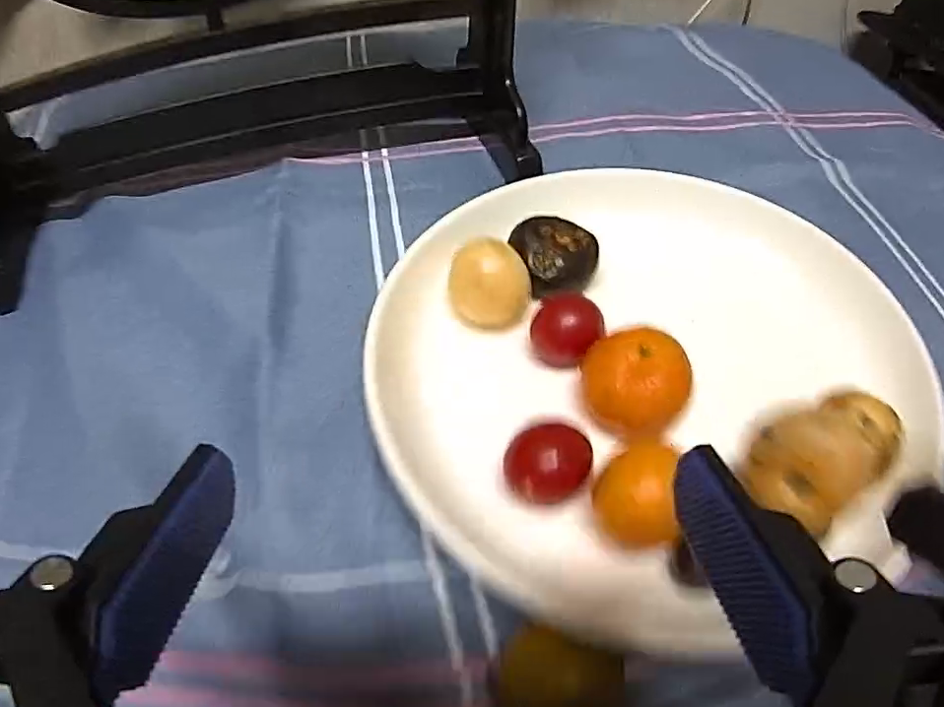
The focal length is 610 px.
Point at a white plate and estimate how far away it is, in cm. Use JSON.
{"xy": [776, 289], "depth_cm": 28.3}
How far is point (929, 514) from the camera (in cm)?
8.9
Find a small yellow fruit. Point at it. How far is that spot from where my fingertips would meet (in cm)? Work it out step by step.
Where the fingertips would meet: at (450, 440), depth ≈ 13.1 cm
Small yellow fruit: at (488, 281), depth ≈ 25.9 cm
Forward = object depth - fingertip depth = 25.9 - 13.1 = 12.8 cm
Right of the fingertips ≈ 1.6 cm
Down from the fingertips ≈ -3.5 cm
Straight-line distance = √(forward² + right² + down²) = √(12.8² + 1.6² + (-3.5)²) = 13.4 cm
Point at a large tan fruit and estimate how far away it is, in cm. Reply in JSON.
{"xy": [827, 446], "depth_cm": 15.2}
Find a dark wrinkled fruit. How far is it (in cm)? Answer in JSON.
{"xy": [555, 248], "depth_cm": 28.0}
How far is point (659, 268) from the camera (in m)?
0.300
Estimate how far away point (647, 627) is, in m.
0.152
